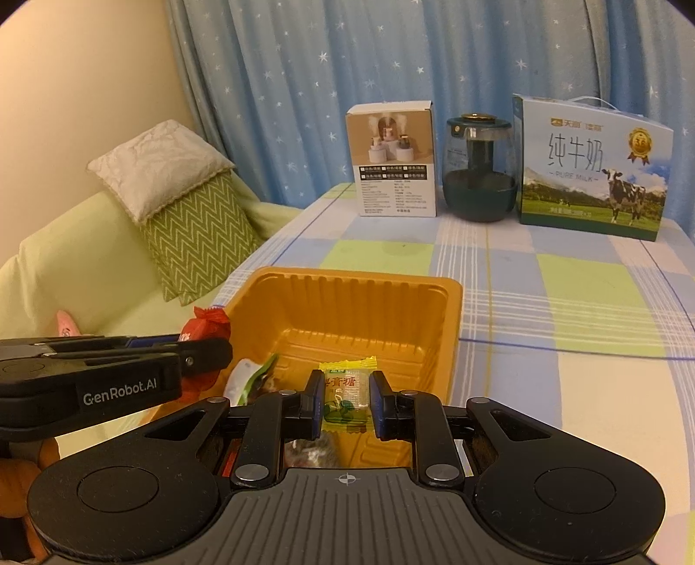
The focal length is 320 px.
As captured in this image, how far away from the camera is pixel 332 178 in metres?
1.056

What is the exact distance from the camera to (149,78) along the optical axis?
100.1cm

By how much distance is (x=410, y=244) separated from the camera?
0.461 meters

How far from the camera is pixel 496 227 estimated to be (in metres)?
0.459

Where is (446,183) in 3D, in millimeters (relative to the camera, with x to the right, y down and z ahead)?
(161, -189, 485)

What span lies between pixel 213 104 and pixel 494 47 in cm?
114.2

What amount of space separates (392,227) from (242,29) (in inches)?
40.38

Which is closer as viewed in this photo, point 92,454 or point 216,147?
point 92,454

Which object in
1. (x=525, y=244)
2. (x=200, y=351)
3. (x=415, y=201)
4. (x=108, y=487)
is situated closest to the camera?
(x=108, y=487)

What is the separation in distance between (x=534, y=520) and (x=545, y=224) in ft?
1.700

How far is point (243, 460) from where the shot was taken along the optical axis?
61 millimetres

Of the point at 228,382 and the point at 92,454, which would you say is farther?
the point at 228,382

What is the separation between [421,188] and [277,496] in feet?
1.671

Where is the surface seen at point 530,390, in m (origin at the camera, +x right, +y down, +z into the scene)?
(0.161, 0.079, 0.246)

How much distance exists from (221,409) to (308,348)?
25.1 cm

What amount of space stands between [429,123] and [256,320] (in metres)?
0.370

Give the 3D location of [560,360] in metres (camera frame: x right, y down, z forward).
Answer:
(0.205, 0.057, 0.260)

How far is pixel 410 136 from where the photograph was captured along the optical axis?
444 mm

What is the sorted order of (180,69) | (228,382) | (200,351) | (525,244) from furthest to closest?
(180,69) → (525,244) → (228,382) → (200,351)

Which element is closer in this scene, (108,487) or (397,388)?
(108,487)

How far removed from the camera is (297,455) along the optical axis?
0.717 feet

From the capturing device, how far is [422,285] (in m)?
0.284

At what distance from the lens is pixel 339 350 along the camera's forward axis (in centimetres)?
32.4
